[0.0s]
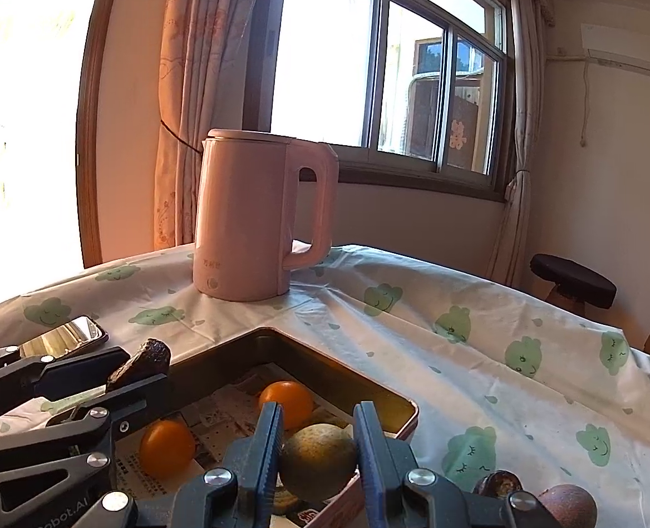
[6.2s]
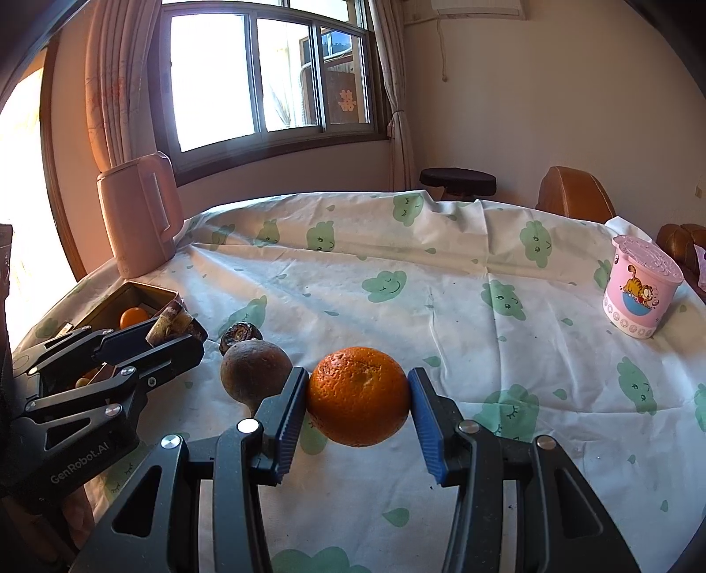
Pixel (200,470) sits 0.061 meters from the camera.
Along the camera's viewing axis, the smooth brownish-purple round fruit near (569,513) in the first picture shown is 0.114 meters out.
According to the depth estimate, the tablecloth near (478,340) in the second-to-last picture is 0.357 meters from the camera.
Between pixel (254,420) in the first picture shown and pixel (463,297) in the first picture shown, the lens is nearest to pixel (254,420) in the first picture shown.
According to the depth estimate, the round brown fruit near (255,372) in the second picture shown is 0.149 meters from the camera.
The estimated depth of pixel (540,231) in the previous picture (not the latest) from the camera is 2.127 meters.
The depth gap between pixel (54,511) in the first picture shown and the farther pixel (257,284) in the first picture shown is 0.381 meters.
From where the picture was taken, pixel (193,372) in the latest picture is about 0.198 meters away.
